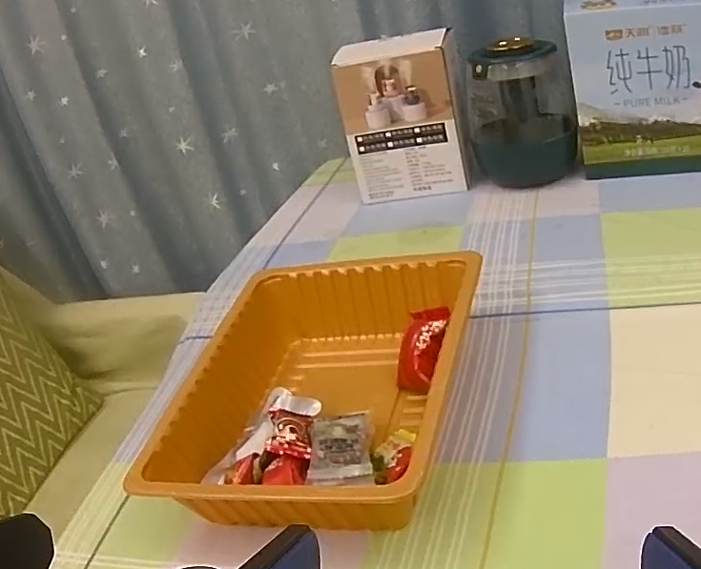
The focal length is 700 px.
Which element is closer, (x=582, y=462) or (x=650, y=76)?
(x=582, y=462)

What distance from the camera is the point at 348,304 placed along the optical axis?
2.082 ft

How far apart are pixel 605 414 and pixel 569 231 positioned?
0.902ft

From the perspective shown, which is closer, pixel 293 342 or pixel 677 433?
pixel 677 433

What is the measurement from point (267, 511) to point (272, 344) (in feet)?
0.701

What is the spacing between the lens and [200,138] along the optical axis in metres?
1.171

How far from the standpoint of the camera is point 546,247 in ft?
2.259

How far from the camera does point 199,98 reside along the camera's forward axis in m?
1.143

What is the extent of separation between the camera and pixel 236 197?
4.045 ft

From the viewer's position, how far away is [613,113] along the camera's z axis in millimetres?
747

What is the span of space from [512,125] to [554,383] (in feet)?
1.225

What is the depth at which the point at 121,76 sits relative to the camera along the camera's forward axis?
1.181 meters

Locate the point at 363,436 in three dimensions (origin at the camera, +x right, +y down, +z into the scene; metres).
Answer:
(0.008, 0.106, 0.493)

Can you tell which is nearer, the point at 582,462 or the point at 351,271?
the point at 582,462

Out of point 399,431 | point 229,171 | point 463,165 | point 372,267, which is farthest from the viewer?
point 229,171

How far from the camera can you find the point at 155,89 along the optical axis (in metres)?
1.131

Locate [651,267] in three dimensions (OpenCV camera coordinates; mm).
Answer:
(272, -20, 611)

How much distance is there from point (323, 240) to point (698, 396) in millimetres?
484

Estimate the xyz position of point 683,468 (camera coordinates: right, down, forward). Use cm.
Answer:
(21.2, 11.6, 41.1)

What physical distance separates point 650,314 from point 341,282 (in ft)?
0.875

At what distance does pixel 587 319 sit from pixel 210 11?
2.606ft

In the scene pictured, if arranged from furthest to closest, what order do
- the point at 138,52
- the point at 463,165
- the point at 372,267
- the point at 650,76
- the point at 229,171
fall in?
the point at 229,171, the point at 138,52, the point at 463,165, the point at 650,76, the point at 372,267

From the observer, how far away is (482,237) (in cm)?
73.8
